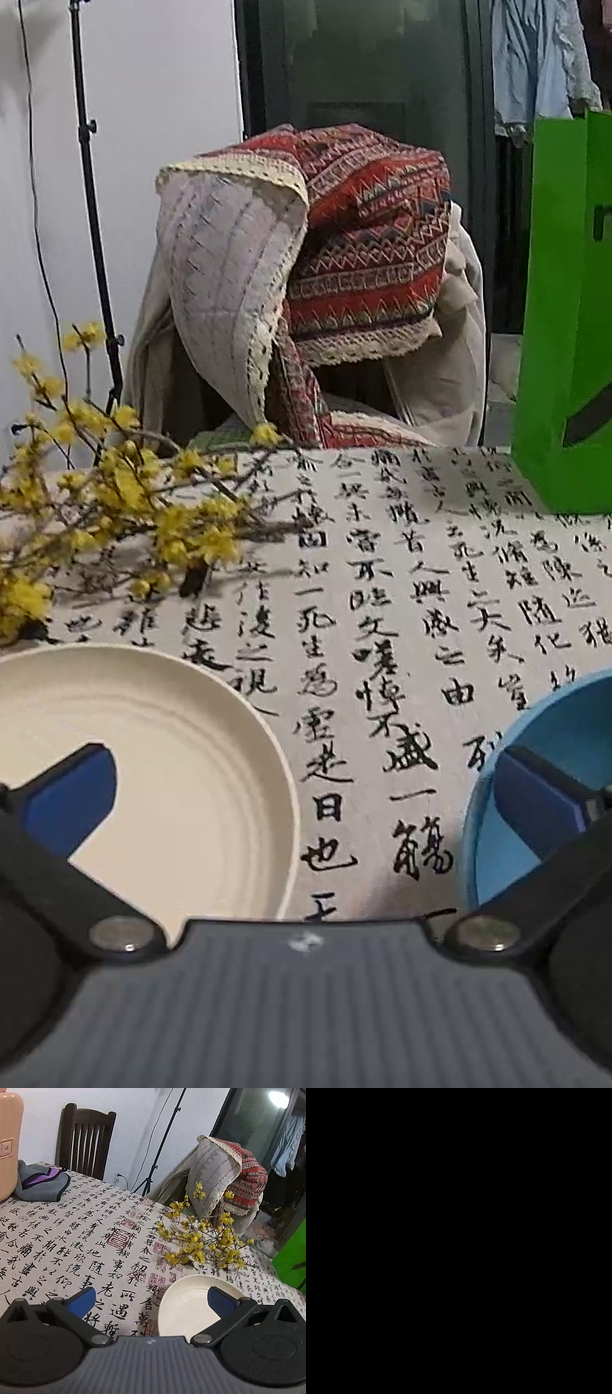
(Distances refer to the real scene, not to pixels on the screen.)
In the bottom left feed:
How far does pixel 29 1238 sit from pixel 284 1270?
0.64 m

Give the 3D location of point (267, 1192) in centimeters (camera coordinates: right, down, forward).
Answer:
(201.9, -87.5, 255.4)

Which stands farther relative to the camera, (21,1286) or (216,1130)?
(216,1130)

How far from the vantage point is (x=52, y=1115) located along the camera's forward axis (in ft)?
1.40

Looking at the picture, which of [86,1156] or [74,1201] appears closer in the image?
[74,1201]

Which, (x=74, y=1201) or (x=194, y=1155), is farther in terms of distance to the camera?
(x=194, y=1155)

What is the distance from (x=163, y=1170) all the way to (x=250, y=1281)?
1378 mm

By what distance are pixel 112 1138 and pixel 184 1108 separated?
741mm

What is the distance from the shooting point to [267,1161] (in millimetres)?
1424

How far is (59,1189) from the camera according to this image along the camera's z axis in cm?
35.8

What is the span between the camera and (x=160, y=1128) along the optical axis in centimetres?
129.4

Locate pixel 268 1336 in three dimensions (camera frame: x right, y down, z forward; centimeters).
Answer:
(4.5, 3.7, 4.9)

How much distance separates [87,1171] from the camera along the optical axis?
83.1 cm

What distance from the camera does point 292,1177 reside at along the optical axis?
214.9cm

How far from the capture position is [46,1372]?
34mm

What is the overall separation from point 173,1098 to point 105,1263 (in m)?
1.53

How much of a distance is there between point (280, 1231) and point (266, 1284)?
11.990 ft

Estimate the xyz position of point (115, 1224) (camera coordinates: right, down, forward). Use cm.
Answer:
(-7.6, -3.4, 35.4)

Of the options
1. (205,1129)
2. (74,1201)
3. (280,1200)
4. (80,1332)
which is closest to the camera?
(80,1332)

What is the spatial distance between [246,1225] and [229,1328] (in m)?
1.11

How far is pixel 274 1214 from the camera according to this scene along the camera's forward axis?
3.09 meters

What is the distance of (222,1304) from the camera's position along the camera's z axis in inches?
4.11

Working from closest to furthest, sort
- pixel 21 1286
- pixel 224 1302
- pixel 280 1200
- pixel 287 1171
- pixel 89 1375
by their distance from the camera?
pixel 89 1375 < pixel 224 1302 < pixel 21 1286 < pixel 287 1171 < pixel 280 1200
